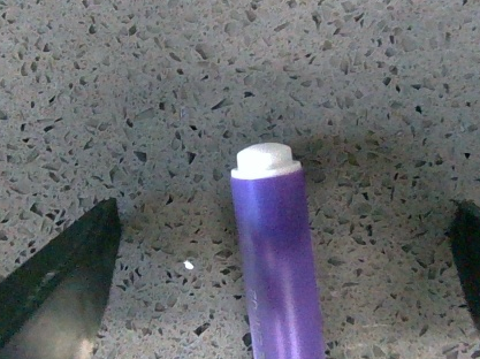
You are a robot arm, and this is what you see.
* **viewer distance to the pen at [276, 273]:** 92 mm.
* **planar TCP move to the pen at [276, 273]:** Left: 1 mm; down: 3 mm.
